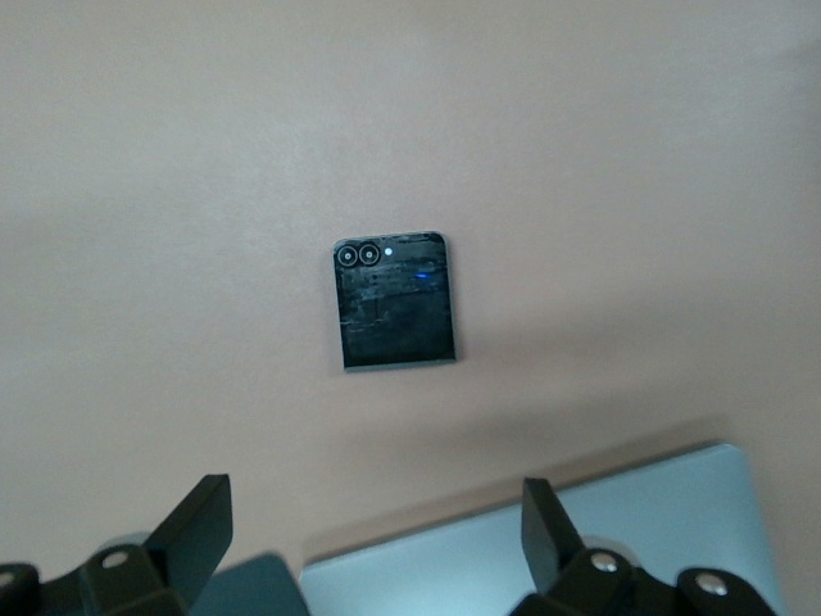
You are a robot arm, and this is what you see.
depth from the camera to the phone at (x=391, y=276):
12.4 inches
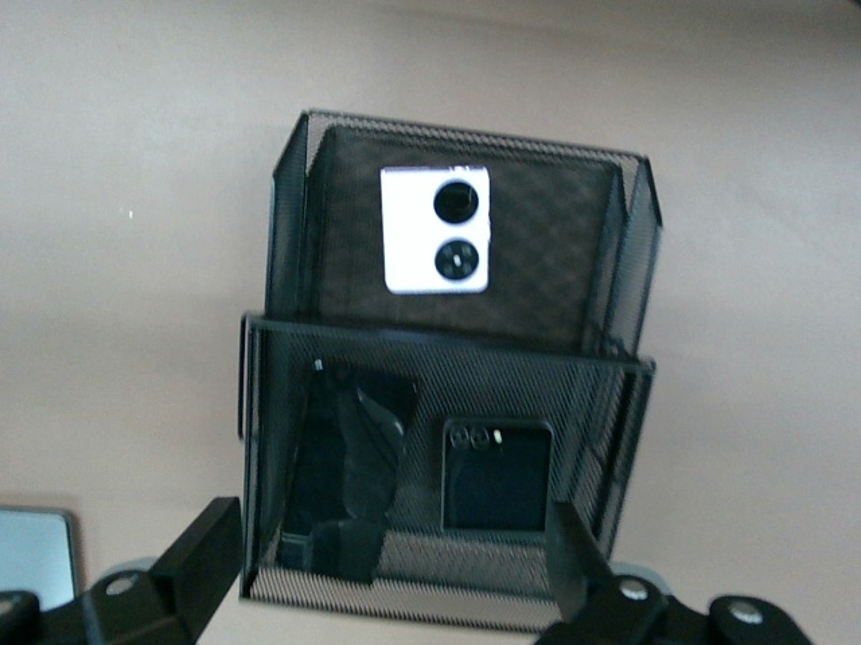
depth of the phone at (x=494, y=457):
13.4 inches
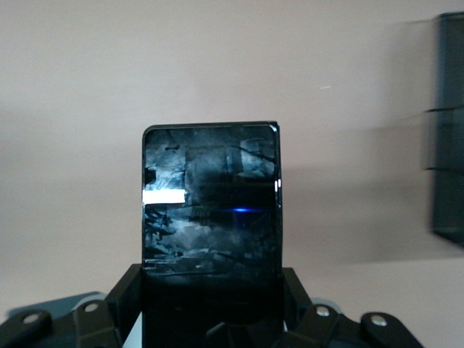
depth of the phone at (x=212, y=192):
5.7 inches
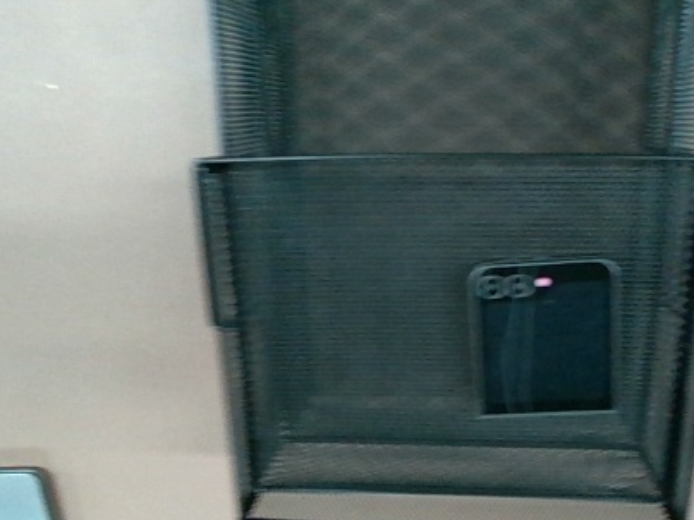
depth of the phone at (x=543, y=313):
13.1 inches
